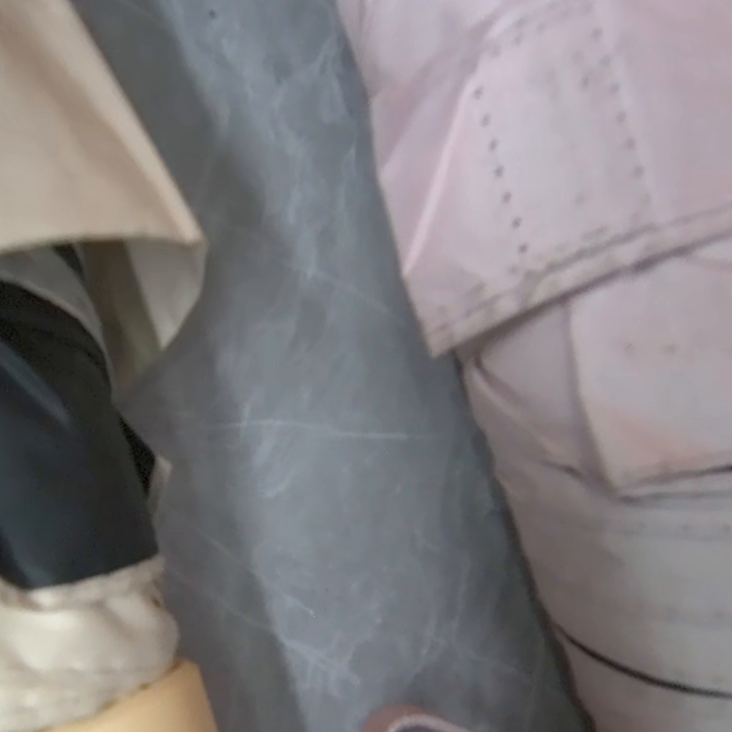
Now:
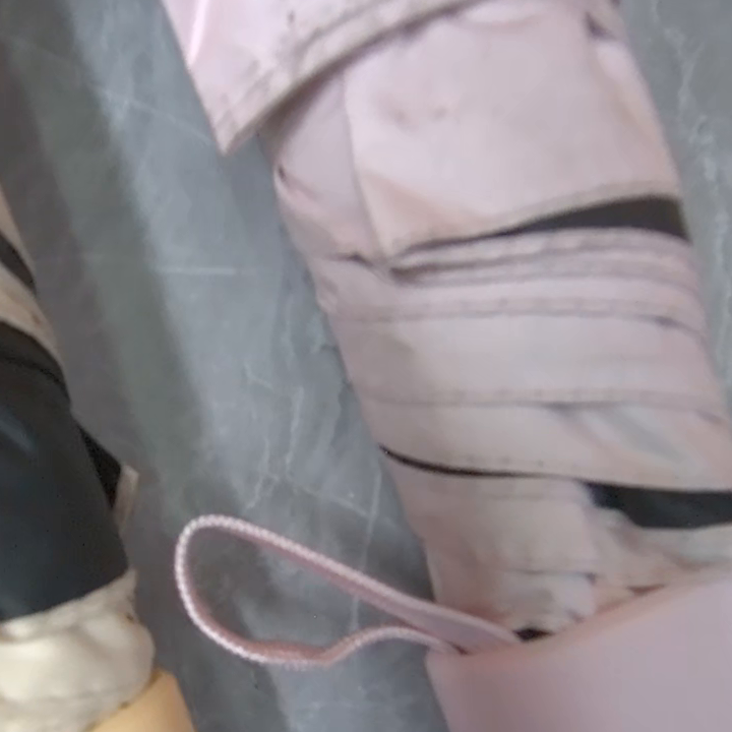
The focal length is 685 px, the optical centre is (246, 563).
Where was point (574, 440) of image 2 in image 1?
out of view
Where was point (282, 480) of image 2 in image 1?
[448, 644]
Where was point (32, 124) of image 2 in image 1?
[223, 294]
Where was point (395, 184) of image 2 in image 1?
[626, 418]
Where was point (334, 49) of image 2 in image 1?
[567, 283]
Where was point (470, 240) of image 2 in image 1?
[699, 473]
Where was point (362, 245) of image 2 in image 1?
[577, 460]
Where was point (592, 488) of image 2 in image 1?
out of view
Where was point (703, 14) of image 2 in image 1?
out of view
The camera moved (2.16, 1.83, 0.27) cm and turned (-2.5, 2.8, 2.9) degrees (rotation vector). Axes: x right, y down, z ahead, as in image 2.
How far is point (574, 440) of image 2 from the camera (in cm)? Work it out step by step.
Same point in image 1: out of view, so can't triangulate
Estimated depth ≈ 8.2 cm
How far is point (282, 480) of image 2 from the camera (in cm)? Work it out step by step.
Same point in image 1: (448, 644)
Lens distortion: small
Corrected for the turn = (448, 644) rotated by (2.5, -2.8, -2.9) degrees = (414, 604)
Shift in x = 414 - 282 = 132 px
Pixels from centre = 414 - 246 = 168 px
Depth = (focal length · move right - pixels from centre · move ahead) / shift = (685 · 2.16 - 168 · 0.27) / 132 = (1479.6 - 45.36) / 132 = 1434.24 / 132 = 10.9 cm
